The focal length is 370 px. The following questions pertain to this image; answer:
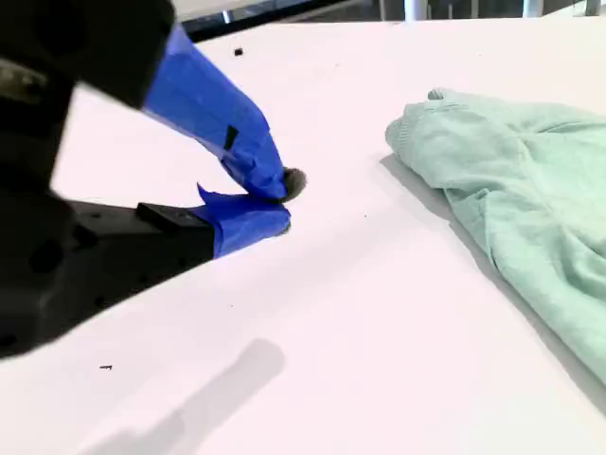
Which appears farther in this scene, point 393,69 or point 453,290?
point 393,69

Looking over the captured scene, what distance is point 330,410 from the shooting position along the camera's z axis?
127mm

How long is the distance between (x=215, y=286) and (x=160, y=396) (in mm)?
58

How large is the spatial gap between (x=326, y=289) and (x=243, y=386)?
55 millimetres

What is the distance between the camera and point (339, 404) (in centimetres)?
12.8

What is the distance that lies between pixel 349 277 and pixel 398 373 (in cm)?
5.3

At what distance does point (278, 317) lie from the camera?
16.4 centimetres

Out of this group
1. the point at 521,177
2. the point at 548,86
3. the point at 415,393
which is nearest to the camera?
the point at 415,393

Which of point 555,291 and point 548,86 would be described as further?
point 548,86

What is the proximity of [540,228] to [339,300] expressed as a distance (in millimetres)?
93

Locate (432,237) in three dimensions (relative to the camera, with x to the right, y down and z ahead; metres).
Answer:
(0.063, 0.002, 0.187)

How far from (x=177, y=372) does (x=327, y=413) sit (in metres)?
0.064

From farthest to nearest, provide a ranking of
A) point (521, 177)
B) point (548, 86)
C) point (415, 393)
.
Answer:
point (548, 86), point (521, 177), point (415, 393)

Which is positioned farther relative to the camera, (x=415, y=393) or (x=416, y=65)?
(x=416, y=65)

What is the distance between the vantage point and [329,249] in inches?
7.61

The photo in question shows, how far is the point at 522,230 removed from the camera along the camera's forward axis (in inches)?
6.46

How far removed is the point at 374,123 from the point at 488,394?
0.774 ft

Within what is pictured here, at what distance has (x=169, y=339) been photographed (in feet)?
0.541

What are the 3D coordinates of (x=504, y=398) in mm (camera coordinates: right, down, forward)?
(64, 54, 120)

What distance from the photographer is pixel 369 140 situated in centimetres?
28.6

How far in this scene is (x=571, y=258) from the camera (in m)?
0.147

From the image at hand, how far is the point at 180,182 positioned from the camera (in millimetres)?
279

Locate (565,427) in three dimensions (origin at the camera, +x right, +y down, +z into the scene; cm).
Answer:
(7.8, 5.8, 11.0)
